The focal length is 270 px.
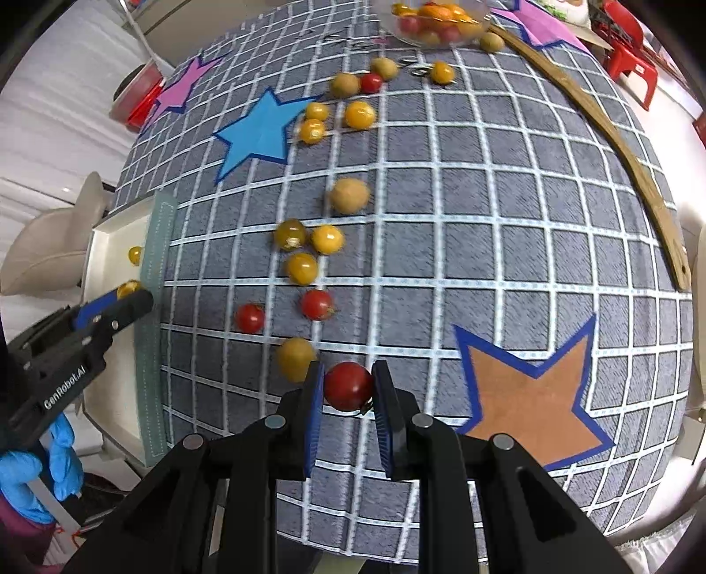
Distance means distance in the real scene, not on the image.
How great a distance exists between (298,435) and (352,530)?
0.510 feet

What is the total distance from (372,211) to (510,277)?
0.101m

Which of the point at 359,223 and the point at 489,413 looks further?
the point at 359,223

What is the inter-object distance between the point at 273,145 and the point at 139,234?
20.8 centimetres

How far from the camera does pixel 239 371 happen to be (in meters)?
0.194

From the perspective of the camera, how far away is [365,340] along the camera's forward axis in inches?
6.65

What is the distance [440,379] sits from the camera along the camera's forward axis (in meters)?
0.153

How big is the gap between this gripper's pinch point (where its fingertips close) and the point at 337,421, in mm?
58

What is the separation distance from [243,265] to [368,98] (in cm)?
18.2

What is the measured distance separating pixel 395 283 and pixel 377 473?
0.126 meters

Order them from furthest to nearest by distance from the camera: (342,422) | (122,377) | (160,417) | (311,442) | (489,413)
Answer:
1. (122,377)
2. (160,417)
3. (342,422)
4. (489,413)
5. (311,442)

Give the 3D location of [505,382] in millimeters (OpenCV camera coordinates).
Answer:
(96, 50, 140)

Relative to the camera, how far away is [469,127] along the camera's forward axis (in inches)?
6.39

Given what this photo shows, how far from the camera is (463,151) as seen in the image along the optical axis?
163 mm

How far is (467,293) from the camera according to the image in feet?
0.505

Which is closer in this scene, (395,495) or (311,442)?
(311,442)

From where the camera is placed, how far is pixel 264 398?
0.607 ft

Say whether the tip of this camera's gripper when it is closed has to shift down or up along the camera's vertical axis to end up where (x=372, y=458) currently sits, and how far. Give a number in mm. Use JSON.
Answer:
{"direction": "down", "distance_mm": 67}

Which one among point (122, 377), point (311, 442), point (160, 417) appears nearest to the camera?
point (311, 442)

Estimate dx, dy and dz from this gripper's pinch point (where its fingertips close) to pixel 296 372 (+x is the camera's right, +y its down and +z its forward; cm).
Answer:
(-3.2, 0.7, 3.0)

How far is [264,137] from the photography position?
21.7cm

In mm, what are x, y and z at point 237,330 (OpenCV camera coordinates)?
(-85, 23, 198)

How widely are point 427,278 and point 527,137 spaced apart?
147 millimetres

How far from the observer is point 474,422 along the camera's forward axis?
0.142m

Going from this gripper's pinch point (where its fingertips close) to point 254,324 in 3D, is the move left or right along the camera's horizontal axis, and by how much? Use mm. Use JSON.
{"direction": "left", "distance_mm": 64}

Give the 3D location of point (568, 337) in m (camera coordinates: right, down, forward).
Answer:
(0.142, 0.023, 0.130)

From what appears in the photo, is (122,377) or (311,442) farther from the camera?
(122,377)
